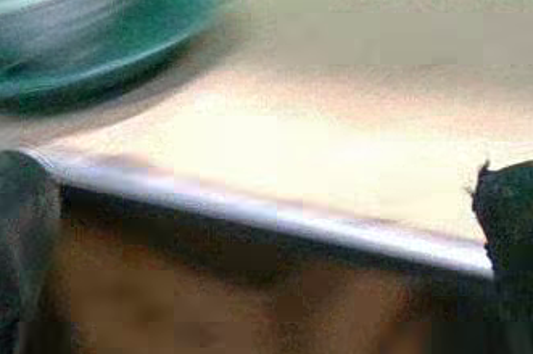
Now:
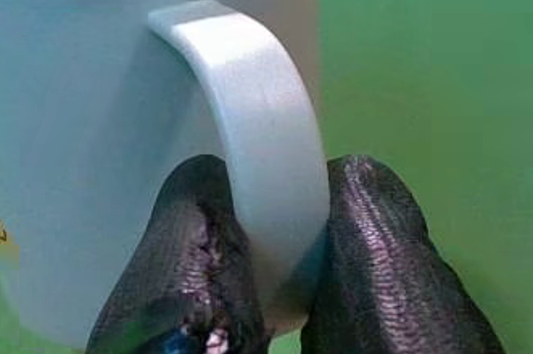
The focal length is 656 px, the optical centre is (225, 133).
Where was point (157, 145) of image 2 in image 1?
out of view
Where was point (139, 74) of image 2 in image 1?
out of view
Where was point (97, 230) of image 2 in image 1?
out of view
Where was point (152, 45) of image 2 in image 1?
out of view
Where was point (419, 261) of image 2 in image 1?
on the gripper
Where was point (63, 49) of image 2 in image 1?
out of view
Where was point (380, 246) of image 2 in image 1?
on the gripper
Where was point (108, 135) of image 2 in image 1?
out of view
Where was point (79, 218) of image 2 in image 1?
out of view
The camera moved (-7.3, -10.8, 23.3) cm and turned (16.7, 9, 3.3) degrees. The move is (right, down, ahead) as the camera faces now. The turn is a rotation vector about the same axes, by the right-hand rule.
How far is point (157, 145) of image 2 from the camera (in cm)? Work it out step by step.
In image 1: out of view, so can't triangulate
Estimated depth ~ 11.0 cm
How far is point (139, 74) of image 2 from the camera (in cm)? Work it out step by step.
In image 1: out of view, so can't triangulate
Estimated depth ~ 10.5 cm
